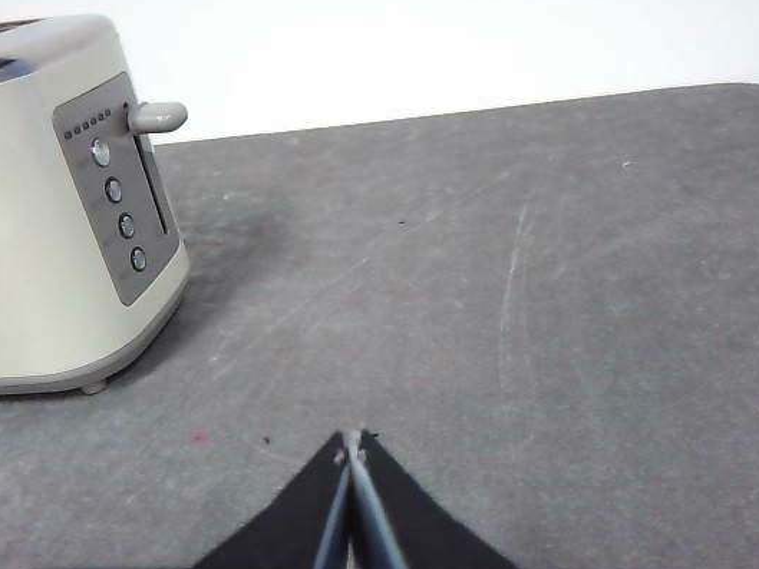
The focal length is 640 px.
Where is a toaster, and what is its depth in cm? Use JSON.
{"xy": [35, 254], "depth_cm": 31.7}
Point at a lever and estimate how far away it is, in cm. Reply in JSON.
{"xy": [149, 118], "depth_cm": 35.3}
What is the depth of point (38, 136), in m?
0.300
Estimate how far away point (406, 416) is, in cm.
31.9
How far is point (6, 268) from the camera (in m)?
0.317
